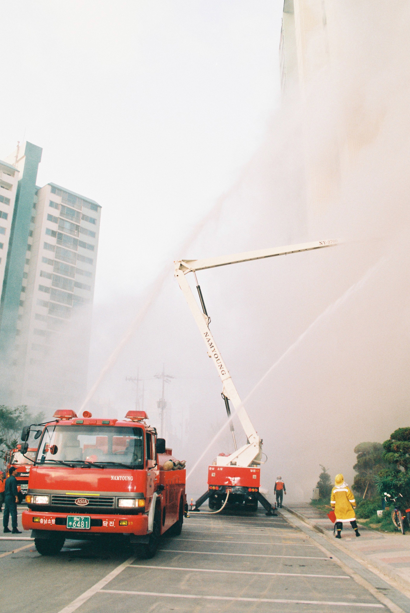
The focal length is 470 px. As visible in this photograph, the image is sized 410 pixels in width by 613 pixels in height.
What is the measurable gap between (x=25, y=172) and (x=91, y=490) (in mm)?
79395

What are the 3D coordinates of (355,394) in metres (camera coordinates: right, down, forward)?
(10.26, 6.00, 31.81)

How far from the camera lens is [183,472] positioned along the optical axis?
1142 centimetres

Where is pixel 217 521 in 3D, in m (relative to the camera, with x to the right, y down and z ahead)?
(0.39, 6.56, 14.22)

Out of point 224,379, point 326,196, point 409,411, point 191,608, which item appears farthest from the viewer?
point 326,196

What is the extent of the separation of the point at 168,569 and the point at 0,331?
73134 mm

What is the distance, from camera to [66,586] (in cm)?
583

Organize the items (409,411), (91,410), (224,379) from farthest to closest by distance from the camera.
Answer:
(91,410) > (409,411) > (224,379)

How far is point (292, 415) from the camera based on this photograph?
115 ft

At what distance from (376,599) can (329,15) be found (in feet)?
128

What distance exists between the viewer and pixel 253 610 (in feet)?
17.0

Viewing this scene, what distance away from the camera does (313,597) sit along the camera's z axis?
5.85 m

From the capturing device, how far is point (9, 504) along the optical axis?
33.0 feet

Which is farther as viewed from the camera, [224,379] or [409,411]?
[409,411]

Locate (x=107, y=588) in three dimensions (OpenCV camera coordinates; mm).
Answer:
(-1215, 3516, 5820)

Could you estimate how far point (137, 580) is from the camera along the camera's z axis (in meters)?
6.32

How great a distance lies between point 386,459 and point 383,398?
18.8m

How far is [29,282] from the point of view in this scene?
79.7 metres

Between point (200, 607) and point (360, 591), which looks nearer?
point (200, 607)

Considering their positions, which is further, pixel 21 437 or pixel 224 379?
pixel 224 379

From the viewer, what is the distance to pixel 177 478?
10431 millimetres

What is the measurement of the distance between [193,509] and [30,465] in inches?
395

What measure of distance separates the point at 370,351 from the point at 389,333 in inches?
75.2
